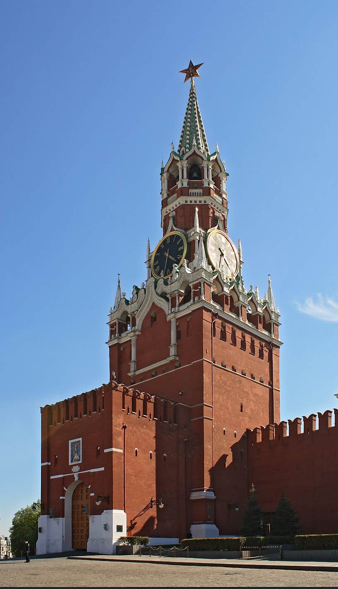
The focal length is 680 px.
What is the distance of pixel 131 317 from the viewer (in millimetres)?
53973

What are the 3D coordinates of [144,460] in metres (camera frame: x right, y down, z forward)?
(-1.49, 10.25, 42.22)

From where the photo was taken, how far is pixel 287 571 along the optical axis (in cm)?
2381

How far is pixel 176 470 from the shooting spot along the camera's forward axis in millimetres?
44454

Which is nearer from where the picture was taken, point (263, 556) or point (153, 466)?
point (263, 556)

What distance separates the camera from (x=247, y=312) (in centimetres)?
5343

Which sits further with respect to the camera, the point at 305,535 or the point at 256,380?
the point at 256,380

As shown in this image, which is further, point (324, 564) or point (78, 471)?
point (78, 471)

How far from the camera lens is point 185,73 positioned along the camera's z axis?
64258 millimetres

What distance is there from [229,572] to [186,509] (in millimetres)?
20706

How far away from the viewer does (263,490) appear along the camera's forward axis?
46382 mm

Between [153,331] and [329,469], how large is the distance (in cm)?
1666

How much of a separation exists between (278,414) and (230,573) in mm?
30136

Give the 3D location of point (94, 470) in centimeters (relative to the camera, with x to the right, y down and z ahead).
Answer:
(-449, 1065, 4139)

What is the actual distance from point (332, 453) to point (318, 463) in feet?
4.16

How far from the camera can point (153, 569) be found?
85.4ft

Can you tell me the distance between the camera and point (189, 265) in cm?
5220

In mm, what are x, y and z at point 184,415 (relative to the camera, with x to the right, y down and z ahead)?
(1038, 8120, 45755)

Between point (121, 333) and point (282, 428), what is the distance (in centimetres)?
1545

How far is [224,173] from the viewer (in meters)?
59.3

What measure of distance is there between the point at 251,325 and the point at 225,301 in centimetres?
316
